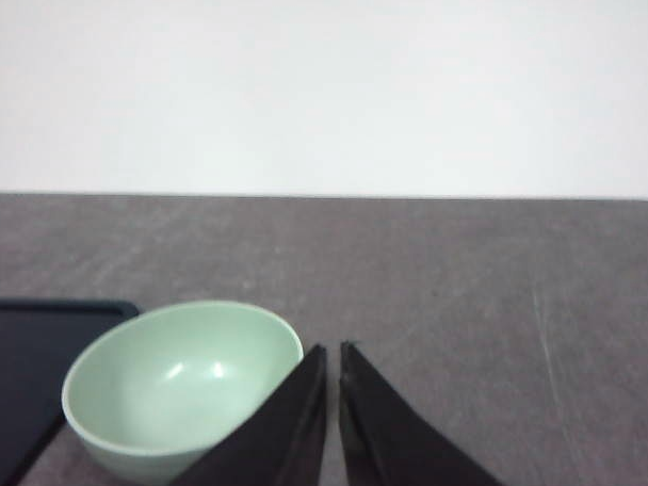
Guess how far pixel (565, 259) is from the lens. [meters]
0.533
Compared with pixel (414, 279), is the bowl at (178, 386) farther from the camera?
no
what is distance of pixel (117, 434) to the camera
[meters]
0.301
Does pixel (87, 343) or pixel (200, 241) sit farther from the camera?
pixel (200, 241)
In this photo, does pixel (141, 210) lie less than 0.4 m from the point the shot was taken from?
no
